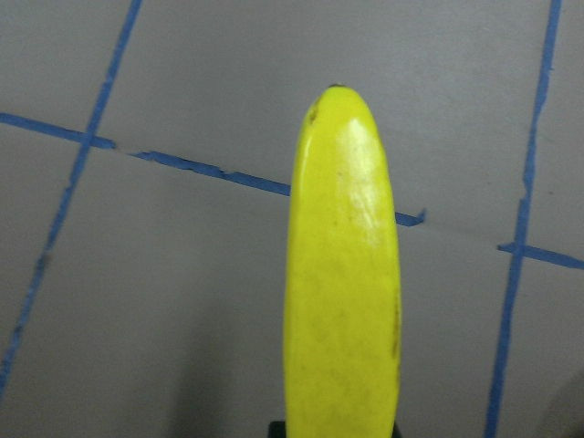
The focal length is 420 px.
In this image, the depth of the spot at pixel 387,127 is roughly thirty-nine centimetres.
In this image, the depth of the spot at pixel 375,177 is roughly thirteen centimetres.
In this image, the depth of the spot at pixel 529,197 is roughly thirty-eight centimetres.
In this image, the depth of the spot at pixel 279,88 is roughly forty centimetres.
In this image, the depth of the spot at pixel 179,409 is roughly thirty-five centimetres.
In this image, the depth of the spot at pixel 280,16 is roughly forty-one centimetres.
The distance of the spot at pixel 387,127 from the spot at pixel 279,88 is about eleven centimetres.
